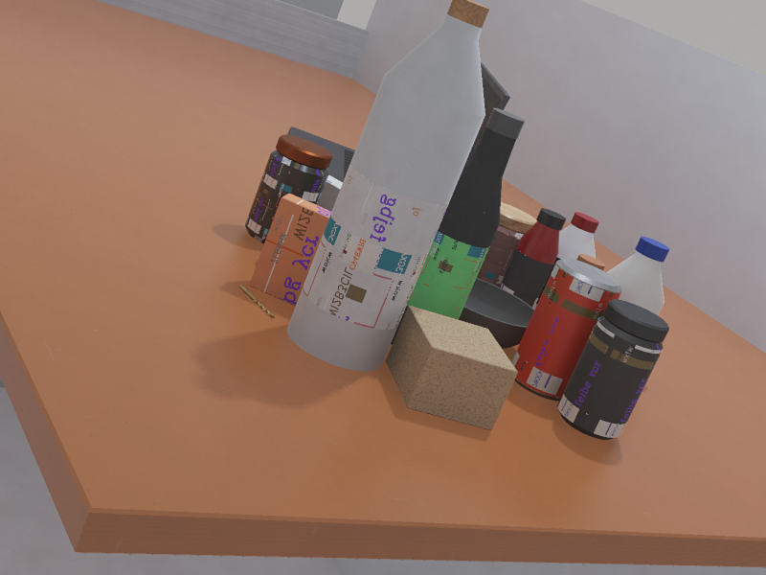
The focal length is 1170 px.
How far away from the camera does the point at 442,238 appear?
1033 mm

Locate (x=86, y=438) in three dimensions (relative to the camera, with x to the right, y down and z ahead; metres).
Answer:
(-0.179, 0.091, 0.705)

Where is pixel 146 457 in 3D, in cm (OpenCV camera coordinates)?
(-14.4, 10.4, 71.0)

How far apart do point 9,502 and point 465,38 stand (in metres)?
1.576

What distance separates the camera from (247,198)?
1347 mm

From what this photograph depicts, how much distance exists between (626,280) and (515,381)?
0.143 m

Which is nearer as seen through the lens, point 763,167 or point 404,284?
point 404,284

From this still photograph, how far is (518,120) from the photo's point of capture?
39.92 inches

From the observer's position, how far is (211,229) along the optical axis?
1186 millimetres

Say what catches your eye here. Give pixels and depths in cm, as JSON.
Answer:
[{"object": "jar", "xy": [288, 175], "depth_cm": 118.0}]

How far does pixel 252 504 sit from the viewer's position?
27.79 inches

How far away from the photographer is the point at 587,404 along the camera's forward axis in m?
1.030

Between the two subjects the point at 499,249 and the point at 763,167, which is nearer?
the point at 499,249

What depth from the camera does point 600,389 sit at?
1023 mm

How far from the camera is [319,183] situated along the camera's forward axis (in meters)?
1.194

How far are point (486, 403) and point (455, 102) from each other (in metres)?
0.245

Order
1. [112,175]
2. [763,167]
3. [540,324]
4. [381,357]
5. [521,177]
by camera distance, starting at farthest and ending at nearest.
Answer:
[521,177], [763,167], [112,175], [540,324], [381,357]

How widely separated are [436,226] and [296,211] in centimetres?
15.1
